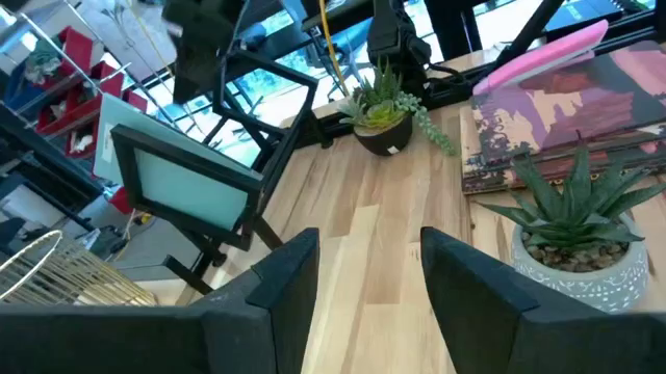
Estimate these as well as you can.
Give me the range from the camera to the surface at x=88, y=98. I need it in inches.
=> 128.8 inches
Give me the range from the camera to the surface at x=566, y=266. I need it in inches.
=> 11.0 inches
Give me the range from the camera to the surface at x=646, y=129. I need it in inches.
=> 13.4 inches
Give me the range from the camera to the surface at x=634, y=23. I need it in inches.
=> 19.8 inches
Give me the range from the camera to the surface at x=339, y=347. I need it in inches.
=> 14.8 inches
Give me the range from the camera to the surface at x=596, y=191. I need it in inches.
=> 10.1 inches
